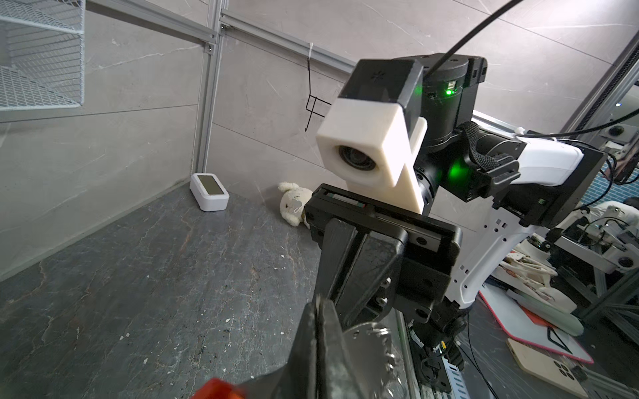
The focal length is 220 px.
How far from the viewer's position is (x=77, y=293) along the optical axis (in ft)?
1.220

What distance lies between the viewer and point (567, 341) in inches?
27.49

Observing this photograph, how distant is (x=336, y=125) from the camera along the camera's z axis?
0.100m

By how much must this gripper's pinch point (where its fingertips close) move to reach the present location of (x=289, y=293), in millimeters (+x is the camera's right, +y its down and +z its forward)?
(-66, 173, 417)

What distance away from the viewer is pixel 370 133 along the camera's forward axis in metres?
0.089

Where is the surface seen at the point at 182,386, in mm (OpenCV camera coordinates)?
(-196, 265, 320)

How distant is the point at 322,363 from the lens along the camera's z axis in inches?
2.52

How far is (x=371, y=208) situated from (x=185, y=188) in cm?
71.8

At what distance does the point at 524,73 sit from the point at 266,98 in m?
0.715

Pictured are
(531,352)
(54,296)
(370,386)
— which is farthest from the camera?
(531,352)

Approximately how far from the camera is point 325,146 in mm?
111

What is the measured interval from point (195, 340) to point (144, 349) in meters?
0.069

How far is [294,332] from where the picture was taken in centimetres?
44.0

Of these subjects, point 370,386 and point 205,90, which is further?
point 205,90

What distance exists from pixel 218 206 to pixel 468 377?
28.67 inches

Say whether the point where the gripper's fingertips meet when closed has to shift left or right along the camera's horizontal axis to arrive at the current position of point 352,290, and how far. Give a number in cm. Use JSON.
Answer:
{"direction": "right", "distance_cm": 1.9}

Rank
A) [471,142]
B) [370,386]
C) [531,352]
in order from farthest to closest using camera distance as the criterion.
[531,352]
[471,142]
[370,386]

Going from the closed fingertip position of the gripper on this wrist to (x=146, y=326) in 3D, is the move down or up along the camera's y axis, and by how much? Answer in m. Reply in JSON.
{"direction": "down", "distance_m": 0.160}

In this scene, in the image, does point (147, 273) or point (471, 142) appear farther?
point (147, 273)

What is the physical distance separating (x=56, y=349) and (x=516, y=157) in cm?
65.0

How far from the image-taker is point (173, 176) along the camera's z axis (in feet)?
2.319

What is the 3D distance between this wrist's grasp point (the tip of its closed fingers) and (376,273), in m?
0.043

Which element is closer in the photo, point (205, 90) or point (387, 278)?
point (387, 278)

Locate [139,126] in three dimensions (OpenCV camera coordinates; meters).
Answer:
(-0.423, -0.137, 0.525)

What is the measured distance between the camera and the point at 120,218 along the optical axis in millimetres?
524

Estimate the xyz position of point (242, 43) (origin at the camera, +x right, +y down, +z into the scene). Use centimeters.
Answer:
(-22.6, -40.0, 65.8)

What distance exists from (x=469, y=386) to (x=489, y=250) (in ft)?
0.947
